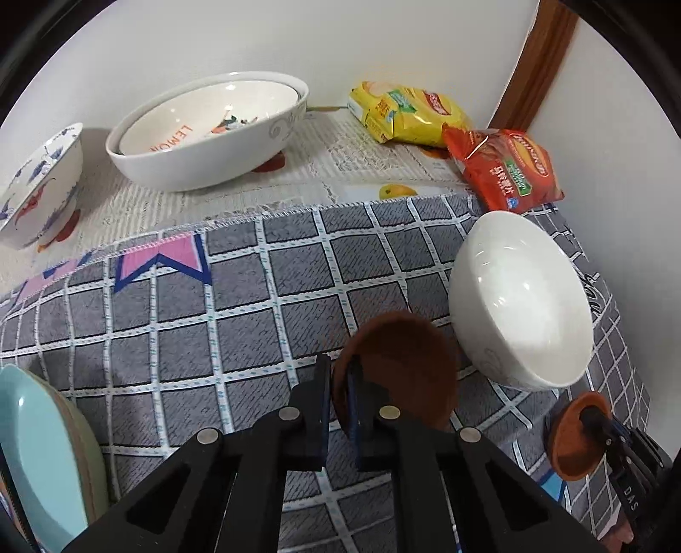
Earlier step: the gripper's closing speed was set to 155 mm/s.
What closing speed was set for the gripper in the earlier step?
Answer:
155 mm/s
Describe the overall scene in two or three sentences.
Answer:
A wrist-mounted view shows black gripper jaws over a table with a checked cloth and a lacy, cream-coloured cover behind it. Bowls and small dishes are spread around, and two shiny snack packets lie near the back by a pale wall.
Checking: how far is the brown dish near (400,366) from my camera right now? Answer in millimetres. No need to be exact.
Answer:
128 millimetres.
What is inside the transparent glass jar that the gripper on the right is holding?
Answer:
There's no glass jar; it's a small brown dish.
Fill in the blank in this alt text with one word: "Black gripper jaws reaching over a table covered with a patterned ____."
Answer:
Cloth
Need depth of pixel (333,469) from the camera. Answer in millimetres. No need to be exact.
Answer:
117 millimetres.
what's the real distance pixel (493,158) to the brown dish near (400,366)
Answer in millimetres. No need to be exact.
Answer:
218 millimetres.
